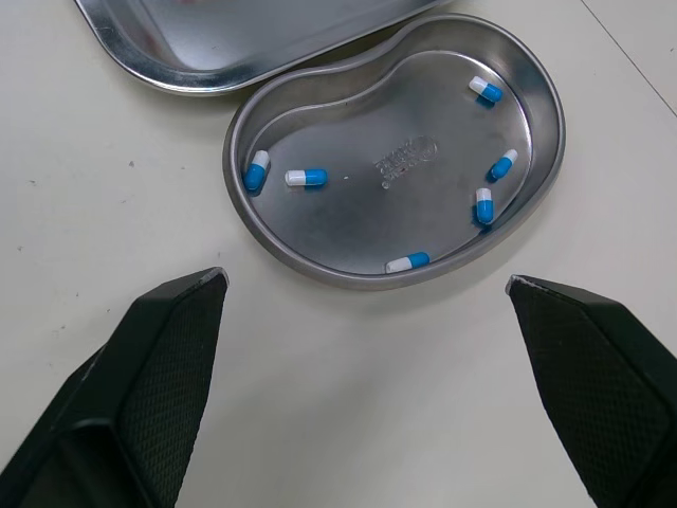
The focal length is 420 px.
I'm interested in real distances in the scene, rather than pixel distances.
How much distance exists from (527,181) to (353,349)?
0.121 meters

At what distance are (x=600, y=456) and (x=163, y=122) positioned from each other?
8.03 inches

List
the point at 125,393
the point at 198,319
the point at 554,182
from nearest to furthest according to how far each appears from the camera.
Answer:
1. the point at 125,393
2. the point at 198,319
3. the point at 554,182

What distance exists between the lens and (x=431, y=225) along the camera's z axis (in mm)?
207

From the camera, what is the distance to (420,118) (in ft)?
0.724

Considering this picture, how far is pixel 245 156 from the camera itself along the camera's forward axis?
0.190 m

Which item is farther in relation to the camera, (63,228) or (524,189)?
(524,189)

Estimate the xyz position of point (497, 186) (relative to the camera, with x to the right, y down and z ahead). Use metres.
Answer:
(0.083, -0.036, 0.214)

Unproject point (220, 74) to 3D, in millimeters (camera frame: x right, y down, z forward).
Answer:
(-54, -82, 186)

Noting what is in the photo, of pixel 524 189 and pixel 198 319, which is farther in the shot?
pixel 524 189

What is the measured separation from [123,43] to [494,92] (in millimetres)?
185

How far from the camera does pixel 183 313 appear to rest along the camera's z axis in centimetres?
7.4

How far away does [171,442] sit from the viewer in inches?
2.66

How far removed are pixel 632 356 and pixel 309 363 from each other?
0.129 m

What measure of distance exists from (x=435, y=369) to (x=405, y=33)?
0.168 metres

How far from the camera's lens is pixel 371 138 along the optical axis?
21.2cm

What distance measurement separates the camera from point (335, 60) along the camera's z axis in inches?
8.01

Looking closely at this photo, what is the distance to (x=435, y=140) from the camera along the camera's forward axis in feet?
0.722

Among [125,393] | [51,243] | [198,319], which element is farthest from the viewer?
[51,243]

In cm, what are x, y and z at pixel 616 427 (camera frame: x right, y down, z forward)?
(4.4, 2.7, 6.4)

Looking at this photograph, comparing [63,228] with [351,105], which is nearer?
[63,228]

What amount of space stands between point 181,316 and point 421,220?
0.154 metres

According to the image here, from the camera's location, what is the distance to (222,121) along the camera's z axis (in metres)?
0.200
